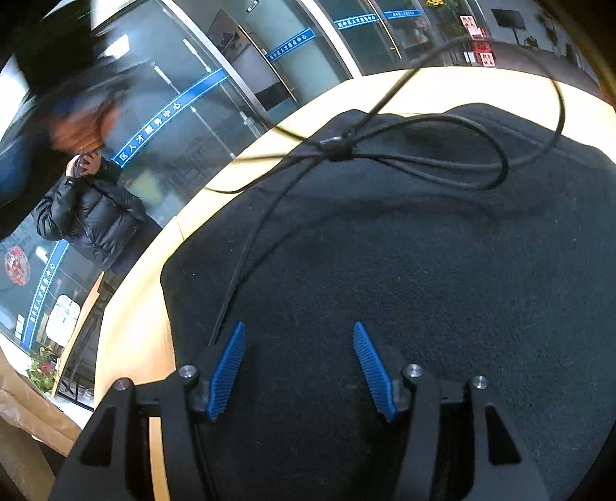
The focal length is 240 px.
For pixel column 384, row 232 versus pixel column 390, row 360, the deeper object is pixel column 384, row 232.
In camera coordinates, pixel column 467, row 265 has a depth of 11.1 cm.
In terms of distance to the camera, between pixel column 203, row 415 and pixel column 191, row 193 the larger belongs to pixel column 191, row 193.
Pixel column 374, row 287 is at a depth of 13.5 cm.
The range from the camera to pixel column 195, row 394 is 6.5 cm.
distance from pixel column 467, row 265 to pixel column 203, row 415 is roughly 14.5 cm
